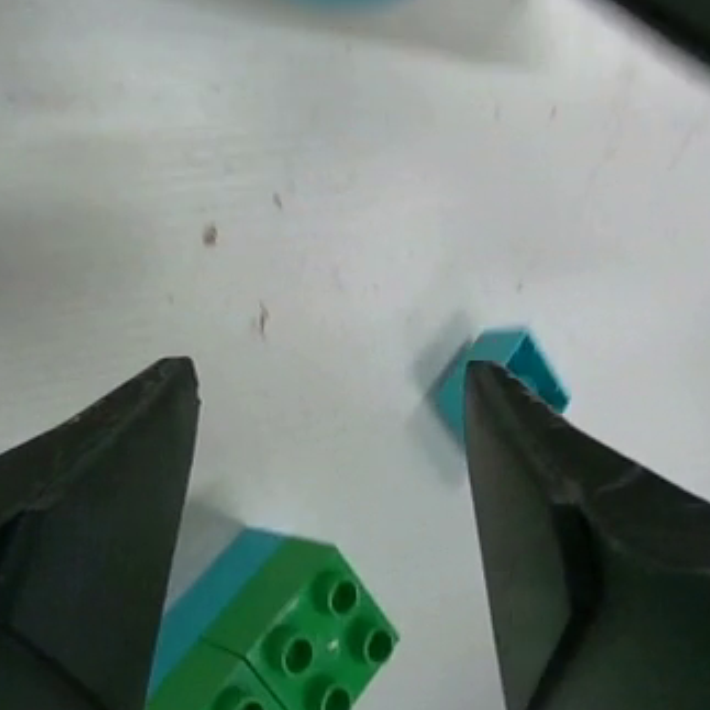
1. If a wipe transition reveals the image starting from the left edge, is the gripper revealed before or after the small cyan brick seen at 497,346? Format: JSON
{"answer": "before"}
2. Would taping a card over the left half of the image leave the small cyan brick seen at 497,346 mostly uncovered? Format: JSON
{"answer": "yes"}
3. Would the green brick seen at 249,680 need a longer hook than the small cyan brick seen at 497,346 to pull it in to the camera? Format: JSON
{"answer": "no"}
